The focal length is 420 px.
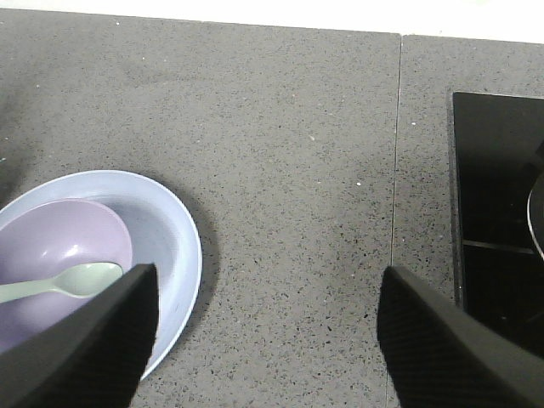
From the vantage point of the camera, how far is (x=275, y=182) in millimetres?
442

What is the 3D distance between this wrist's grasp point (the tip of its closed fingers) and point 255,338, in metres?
0.248

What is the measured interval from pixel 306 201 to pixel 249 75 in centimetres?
20.6

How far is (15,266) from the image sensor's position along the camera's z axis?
378mm

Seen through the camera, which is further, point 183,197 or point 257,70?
point 257,70

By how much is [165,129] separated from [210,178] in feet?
0.311

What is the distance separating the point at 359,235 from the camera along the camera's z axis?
401 millimetres

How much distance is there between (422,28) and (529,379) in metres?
0.573

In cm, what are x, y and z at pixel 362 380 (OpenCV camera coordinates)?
(7.0, 14.5, 32.8)

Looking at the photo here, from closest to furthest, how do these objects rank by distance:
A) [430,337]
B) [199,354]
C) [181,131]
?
[430,337] < [199,354] < [181,131]

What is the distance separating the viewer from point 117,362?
3.59 inches

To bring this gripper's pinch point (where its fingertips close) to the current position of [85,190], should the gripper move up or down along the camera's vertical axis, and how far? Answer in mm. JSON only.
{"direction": "up", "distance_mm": 33}

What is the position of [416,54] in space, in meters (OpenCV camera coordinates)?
(0.184, -0.178, 0.539)

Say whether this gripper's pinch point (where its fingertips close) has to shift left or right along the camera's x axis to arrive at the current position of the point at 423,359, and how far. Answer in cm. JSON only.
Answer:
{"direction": "right", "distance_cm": 3.3}

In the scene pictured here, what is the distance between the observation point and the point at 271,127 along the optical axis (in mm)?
486

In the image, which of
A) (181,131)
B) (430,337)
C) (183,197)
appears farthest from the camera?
(181,131)

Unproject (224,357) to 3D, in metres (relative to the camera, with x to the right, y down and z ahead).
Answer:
(-0.039, 0.133, 0.344)

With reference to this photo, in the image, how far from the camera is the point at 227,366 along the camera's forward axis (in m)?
0.339

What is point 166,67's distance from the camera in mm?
558

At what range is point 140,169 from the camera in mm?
461

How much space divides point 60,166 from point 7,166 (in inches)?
2.46

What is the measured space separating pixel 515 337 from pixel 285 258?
7.76 inches

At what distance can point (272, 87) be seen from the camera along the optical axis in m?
0.523

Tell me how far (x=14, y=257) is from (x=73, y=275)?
5.4 cm

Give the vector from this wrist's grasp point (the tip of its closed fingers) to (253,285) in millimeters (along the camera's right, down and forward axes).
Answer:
(-17, 53, 258)
